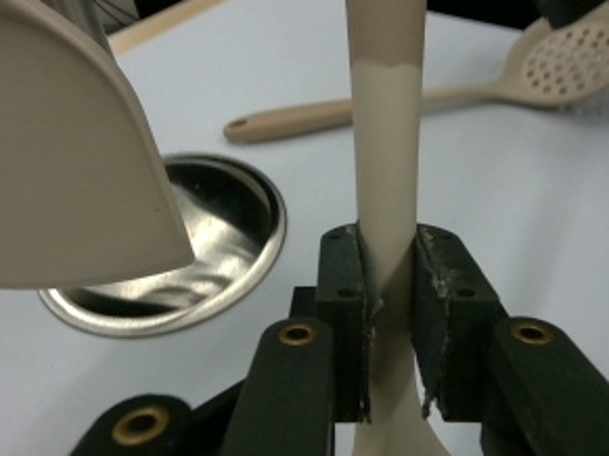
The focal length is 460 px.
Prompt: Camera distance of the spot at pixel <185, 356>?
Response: 0.230 m

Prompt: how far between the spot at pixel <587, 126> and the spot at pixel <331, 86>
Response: 0.216 m

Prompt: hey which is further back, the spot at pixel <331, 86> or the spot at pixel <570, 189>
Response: the spot at pixel <331, 86>

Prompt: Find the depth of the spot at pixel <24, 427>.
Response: 0.211 m

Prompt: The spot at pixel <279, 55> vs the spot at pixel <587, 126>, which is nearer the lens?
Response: the spot at pixel <587, 126>

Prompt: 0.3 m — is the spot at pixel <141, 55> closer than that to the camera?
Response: nope

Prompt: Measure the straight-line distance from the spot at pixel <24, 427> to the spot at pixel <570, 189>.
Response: 0.339 m

